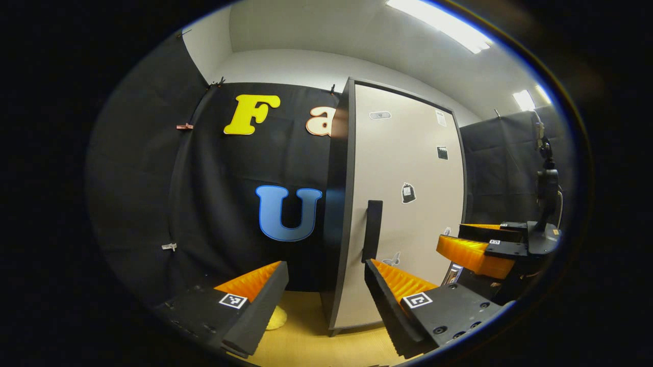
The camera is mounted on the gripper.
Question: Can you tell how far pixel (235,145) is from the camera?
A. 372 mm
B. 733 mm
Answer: B

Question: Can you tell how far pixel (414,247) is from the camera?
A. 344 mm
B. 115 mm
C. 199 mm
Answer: A

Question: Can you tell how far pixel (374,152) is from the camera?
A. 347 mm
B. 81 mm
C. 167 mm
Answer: A

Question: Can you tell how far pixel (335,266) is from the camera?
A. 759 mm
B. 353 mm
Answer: B

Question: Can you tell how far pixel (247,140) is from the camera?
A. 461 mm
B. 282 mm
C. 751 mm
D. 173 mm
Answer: C

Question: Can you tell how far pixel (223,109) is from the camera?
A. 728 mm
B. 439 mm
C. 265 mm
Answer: A

